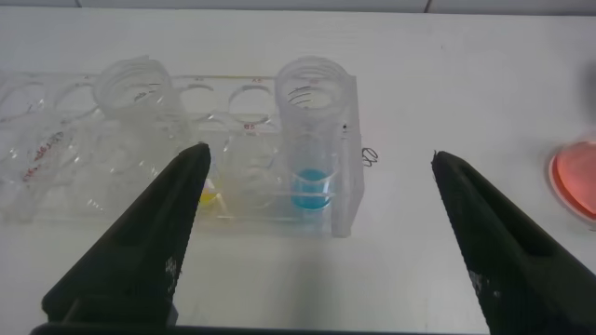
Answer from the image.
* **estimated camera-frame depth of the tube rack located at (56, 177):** 24 cm
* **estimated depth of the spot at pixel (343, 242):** 21 cm
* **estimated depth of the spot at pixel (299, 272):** 20 cm
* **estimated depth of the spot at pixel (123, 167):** 23 cm
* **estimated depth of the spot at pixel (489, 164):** 24 cm
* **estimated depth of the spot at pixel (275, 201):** 22 cm
